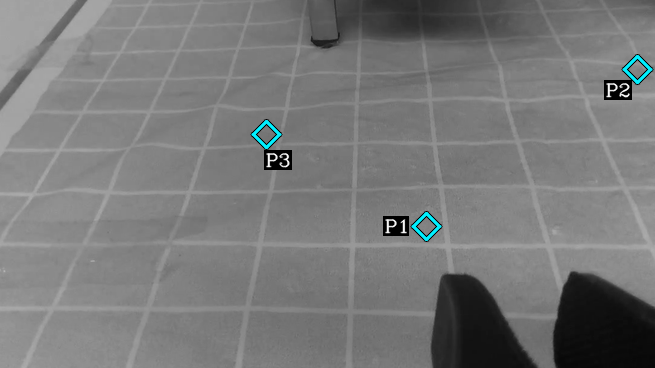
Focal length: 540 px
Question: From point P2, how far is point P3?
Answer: 0.251 meters

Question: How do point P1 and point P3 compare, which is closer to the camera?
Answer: Point P1

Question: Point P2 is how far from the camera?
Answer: 0.372 meters

